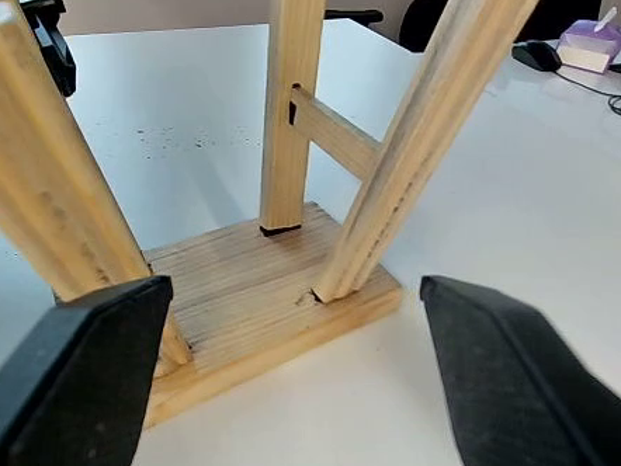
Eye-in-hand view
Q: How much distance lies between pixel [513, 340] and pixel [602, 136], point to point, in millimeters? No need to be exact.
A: 649 millimeters.
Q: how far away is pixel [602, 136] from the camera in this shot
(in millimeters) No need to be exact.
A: 583 millimeters.
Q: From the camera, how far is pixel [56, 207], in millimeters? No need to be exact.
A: 143 millimeters.
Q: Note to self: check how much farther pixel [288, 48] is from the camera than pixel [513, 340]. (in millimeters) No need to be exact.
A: 205 millimeters.
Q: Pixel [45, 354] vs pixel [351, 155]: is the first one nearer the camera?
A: Yes.
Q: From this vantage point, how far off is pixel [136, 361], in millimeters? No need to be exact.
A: 83 millimeters.
